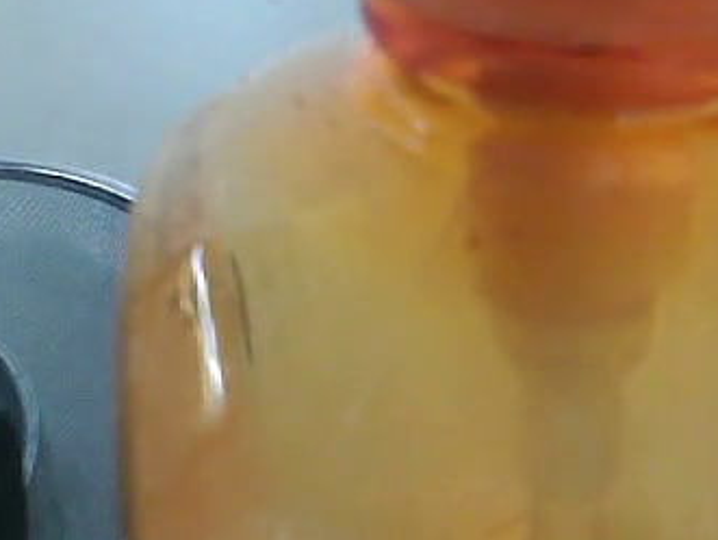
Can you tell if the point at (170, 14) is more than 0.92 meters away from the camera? Nope.
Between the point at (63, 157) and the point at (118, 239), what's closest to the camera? The point at (118, 239).
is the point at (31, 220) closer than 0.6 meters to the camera Yep.
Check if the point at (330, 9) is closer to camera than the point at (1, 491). Nope.
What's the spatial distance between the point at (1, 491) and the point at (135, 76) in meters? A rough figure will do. 0.49 meters.
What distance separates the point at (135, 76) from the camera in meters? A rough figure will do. 0.57 meters.
